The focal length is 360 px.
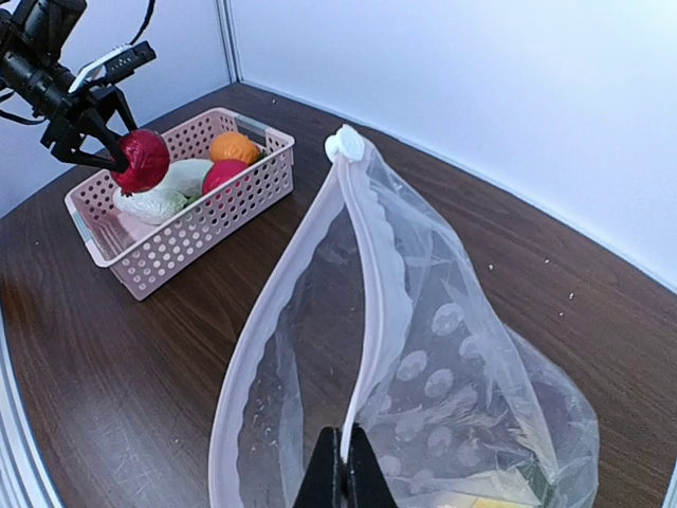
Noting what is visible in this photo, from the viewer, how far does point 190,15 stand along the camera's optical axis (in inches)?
27.56

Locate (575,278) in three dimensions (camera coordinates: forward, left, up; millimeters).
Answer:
(400, -303, -35)

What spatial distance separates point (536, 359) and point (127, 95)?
94.3 cm

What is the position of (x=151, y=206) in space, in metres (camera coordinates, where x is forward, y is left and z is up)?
(0.447, 0.266, 0.062)

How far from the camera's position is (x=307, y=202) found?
50.6 centimetres

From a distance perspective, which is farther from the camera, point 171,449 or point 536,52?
point 536,52

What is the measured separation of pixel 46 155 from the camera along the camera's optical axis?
580 mm

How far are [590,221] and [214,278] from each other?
54.4cm

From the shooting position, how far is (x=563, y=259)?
42.1 centimetres

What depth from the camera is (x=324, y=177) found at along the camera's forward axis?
1.786 feet

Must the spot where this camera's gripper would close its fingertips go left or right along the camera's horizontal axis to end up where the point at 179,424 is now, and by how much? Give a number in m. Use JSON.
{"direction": "left", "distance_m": 0.161}

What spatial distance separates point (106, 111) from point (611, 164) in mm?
658

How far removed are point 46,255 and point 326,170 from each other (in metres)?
0.492

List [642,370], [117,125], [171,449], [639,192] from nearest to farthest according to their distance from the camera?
[171,449] → [642,370] → [639,192] → [117,125]

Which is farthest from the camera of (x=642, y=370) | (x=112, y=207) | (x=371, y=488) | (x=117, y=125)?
(x=117, y=125)

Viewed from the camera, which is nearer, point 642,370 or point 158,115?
point 642,370

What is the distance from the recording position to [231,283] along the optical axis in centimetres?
41.0

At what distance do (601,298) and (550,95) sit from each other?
28.3 cm

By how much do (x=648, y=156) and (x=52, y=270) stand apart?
2.876 feet

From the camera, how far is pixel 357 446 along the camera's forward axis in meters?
0.078

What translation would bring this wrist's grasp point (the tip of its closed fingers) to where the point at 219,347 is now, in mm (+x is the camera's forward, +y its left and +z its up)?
(262, 132, -46)

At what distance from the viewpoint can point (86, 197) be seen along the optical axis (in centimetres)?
43.7

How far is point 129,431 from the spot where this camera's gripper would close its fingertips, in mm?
316

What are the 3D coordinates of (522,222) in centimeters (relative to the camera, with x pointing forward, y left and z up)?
(46.9, -25.5, 4.1)

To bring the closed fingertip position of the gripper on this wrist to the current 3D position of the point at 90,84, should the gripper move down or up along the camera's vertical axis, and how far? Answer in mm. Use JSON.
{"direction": "up", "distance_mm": 232}

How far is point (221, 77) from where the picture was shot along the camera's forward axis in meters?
0.877

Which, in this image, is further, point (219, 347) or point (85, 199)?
point (85, 199)
